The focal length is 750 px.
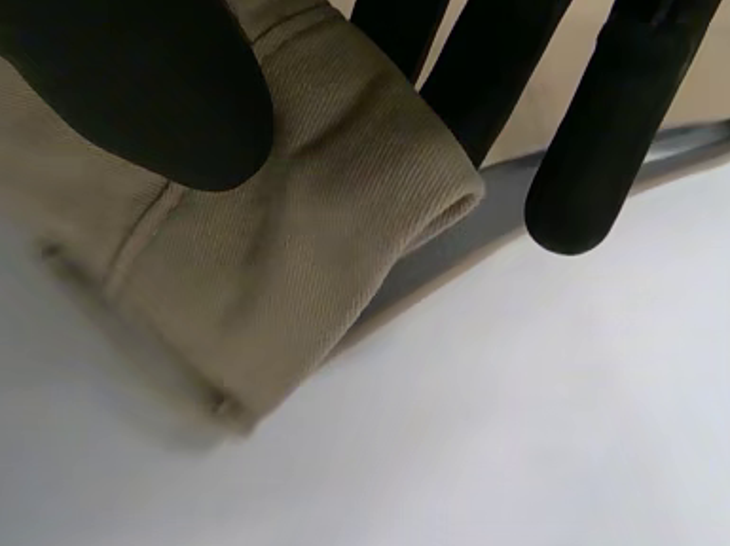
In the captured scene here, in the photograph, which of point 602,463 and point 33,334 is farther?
point 602,463

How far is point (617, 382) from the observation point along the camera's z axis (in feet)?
0.843

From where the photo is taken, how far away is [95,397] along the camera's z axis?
0.168m

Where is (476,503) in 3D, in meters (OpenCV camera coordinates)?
(0.031, 0.064, 0.213)

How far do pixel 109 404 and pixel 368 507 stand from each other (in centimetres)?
7.1

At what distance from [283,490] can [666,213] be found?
19.4cm

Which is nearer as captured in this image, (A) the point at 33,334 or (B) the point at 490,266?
(A) the point at 33,334

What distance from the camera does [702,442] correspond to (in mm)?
273

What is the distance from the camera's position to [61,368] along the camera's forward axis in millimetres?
167

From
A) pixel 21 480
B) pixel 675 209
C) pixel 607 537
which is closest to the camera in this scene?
pixel 21 480

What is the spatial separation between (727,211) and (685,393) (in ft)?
0.305

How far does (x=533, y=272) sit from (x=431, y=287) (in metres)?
0.048

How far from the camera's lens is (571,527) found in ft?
0.756

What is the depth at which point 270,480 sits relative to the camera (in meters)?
0.183

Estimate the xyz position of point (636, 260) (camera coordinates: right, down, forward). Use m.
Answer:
(0.100, -0.005, 0.279)

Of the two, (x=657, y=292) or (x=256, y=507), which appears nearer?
(x=256, y=507)

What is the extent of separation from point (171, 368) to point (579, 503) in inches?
5.26

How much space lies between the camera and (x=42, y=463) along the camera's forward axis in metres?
0.159

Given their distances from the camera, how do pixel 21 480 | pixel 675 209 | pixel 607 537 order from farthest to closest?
pixel 675 209, pixel 607 537, pixel 21 480

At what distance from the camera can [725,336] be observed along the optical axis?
0.978 ft

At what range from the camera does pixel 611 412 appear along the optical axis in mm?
251

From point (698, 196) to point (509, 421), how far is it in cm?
14.9

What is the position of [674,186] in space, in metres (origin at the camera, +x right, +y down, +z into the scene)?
(0.125, -0.035, 0.305)
